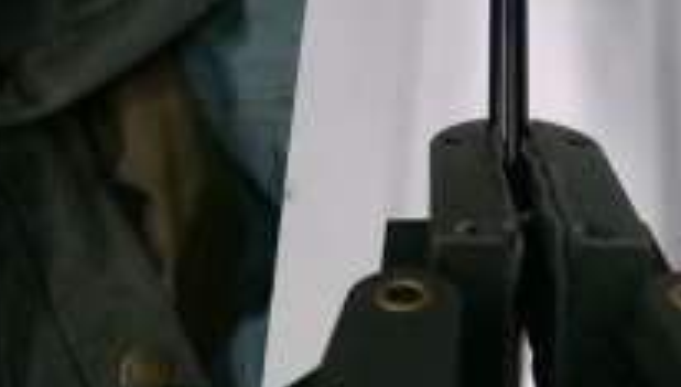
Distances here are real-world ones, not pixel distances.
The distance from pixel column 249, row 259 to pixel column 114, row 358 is 7 cm.
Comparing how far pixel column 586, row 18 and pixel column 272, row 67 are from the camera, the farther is pixel column 272, row 67.
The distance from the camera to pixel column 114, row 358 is 29 cm.
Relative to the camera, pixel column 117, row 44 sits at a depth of 32 cm.
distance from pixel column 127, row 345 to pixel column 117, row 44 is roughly 13 cm
